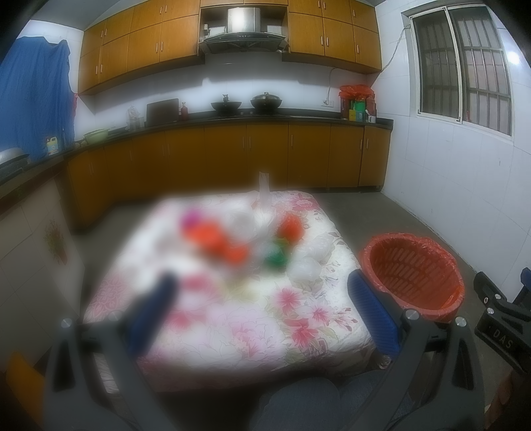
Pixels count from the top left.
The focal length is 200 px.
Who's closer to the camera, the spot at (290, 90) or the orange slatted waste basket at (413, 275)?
the orange slatted waste basket at (413, 275)

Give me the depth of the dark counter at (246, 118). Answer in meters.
approximately 1.64 m

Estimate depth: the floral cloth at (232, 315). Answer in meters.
approximately 0.29 m

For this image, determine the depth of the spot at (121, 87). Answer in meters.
approximately 1.70 m

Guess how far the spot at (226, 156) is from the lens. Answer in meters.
approximately 1.78 m

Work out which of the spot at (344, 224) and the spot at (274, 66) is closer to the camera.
the spot at (344, 224)

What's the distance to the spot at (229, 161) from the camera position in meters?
approximately 1.81 m

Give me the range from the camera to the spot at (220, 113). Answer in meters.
approximately 1.82 m

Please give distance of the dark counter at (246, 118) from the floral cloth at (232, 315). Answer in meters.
approximately 1.70 m

